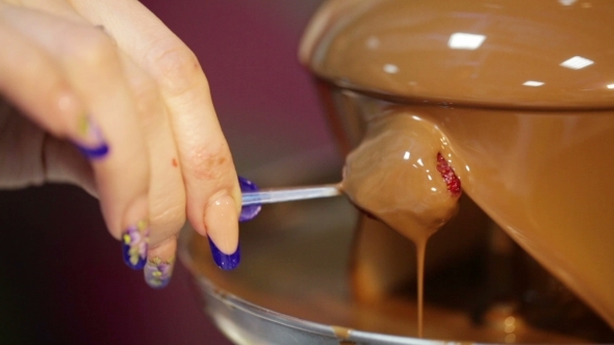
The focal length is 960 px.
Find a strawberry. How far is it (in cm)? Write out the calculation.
Location: (449, 176)
Edge pixels: (437, 153), (458, 194)
Apparent span = sqrt((458 - 437)^2 + (194 - 153)^2) = 46 px
Actual span: about 1.2 cm
Depth = focal length * actual span / apparent span = 960 * 1.2 / 46 = 25.0 cm
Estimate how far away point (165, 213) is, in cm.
22.3
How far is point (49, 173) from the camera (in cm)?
26.5
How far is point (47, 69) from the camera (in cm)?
19.1
